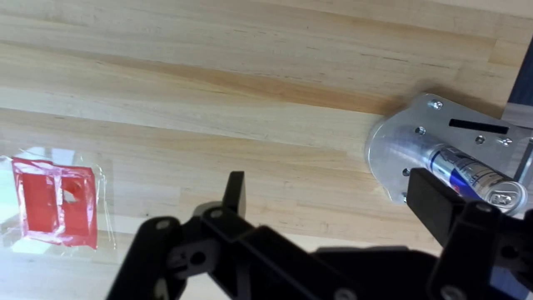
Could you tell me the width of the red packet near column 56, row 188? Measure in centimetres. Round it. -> 12 cm, roughly.
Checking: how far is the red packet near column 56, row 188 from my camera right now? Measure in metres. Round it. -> It's roughly 0.50 m from the lens.
